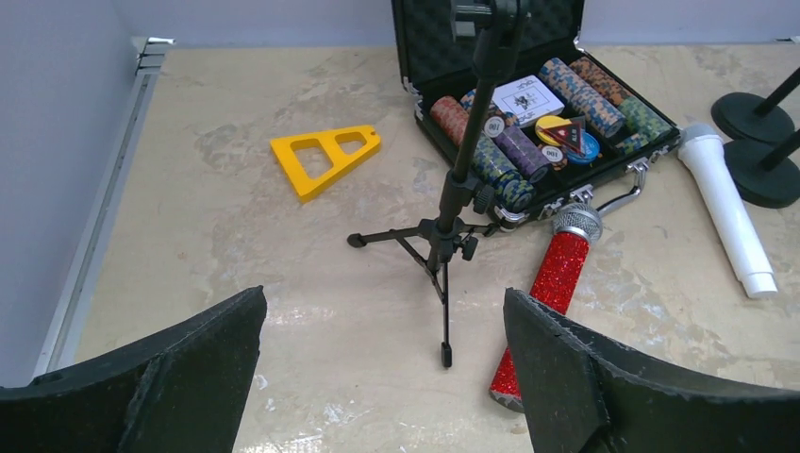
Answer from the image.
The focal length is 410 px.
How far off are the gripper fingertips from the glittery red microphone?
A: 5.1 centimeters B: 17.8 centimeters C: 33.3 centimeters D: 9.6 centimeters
C
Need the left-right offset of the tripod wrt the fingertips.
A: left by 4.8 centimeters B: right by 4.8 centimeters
B
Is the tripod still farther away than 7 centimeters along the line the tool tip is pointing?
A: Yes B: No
A
